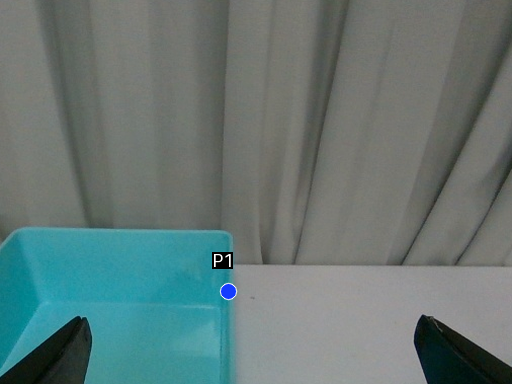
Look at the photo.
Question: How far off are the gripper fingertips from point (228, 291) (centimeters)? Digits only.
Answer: 27.8

